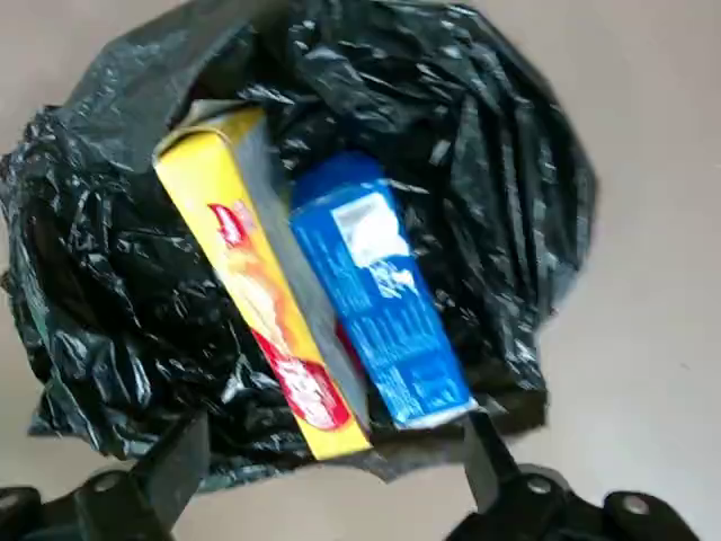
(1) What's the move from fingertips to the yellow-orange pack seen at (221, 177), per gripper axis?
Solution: Left 5.1 centimeters; up 8.8 centimeters; forward 3.5 centimeters
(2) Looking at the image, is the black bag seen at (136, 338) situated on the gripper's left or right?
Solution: Left
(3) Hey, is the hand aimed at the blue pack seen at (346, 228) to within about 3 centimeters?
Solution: Nope
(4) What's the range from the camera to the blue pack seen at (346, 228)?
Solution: Approximately 22.3 centimeters
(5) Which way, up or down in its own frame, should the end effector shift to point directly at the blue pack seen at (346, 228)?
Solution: Up
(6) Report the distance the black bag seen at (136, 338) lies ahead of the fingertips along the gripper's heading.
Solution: Approximately 15.6 centimeters
